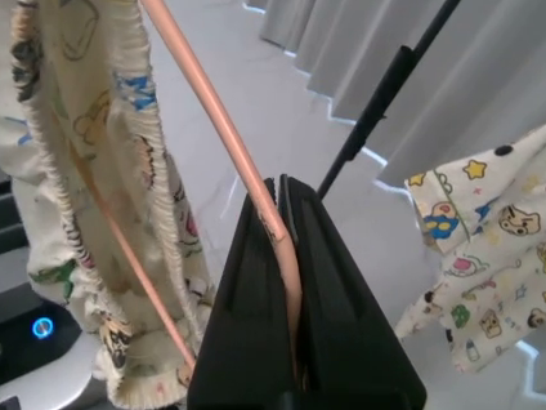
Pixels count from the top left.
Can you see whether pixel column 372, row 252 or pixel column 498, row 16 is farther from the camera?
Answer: pixel column 372, row 252
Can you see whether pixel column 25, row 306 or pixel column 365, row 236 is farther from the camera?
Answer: pixel column 365, row 236
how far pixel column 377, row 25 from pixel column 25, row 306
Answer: 5 feet
